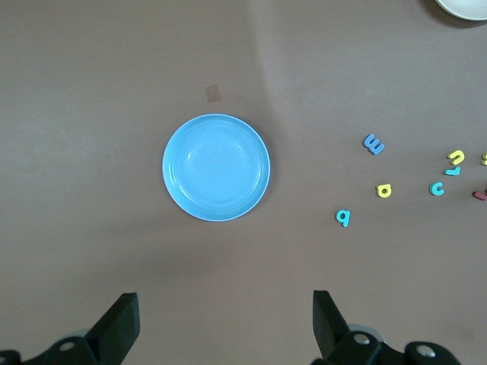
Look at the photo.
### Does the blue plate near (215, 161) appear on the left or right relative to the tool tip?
left

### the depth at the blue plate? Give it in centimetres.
about 55.8 centimeters

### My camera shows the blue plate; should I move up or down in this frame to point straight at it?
up

